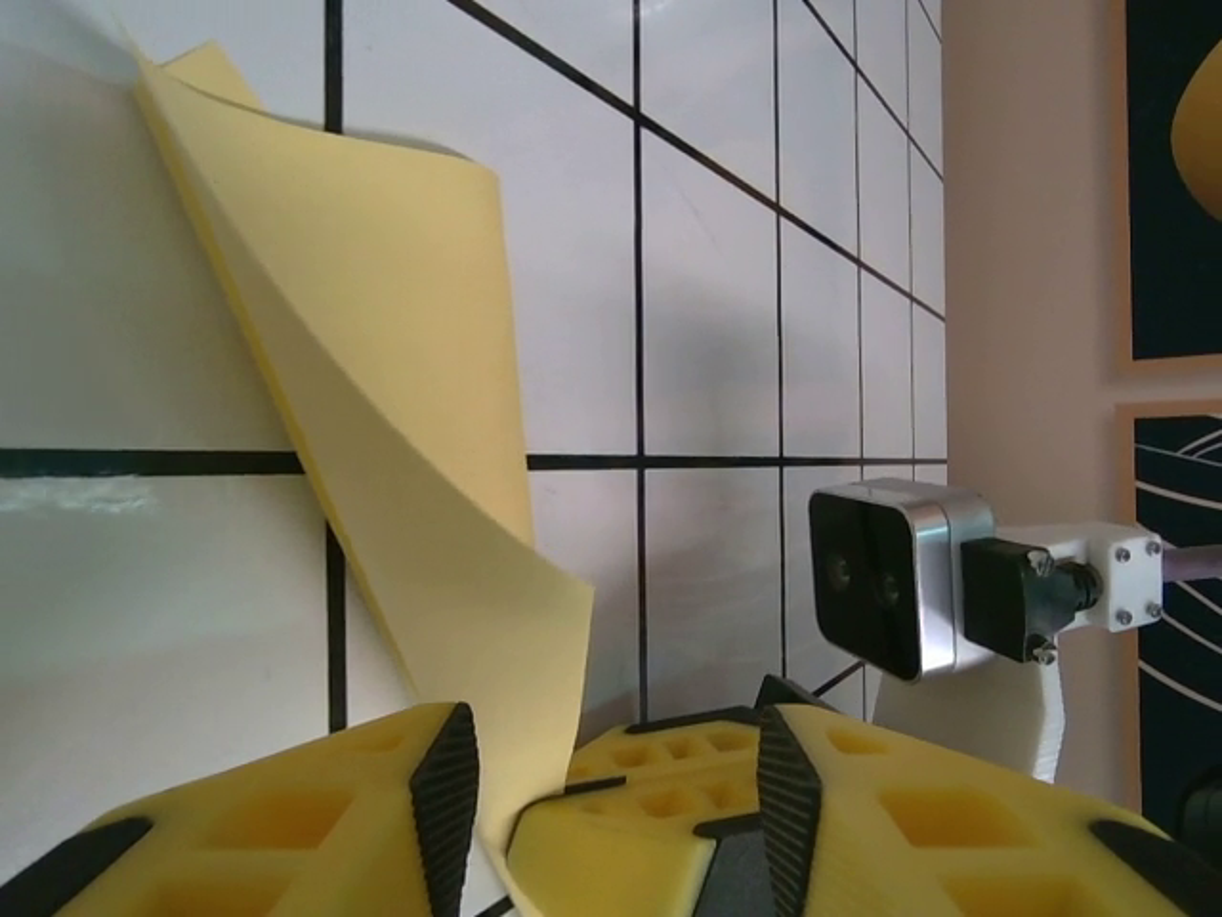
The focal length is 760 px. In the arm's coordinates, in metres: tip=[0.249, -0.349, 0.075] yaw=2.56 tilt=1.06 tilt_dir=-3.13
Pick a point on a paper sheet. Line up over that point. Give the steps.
Paper sheet: at (354, 249)
Spot straight below the gripper: (302, 669)
Gap right in the picture ≈ 0.008 m
Gap up in the picture ≈ 0.076 m
Picture right, in the arm's axes = (cos(yaw), sin(yaw)) = (cos(2.56), sin(2.56)) = (-0.836, 0.549)
Picture up, in the arm's axes = (-sin(yaw), cos(yaw)) = (-0.549, -0.836)
Move = gap right * picture right + gap up * picture up = 0.008 * (-0.836, 0.549) + 0.076 * (-0.549, -0.836) = (-0.048, -0.059) m
Goal = tip + move = (0.249, -0.349) + (-0.048, -0.059) = (0.201, -0.408) m
Length of the move = sqrt((-0.048)^2 + (-0.059)^2) = 0.076 m
Lined up already (within 0.02 m)? 0.076 >= 0.02, so no
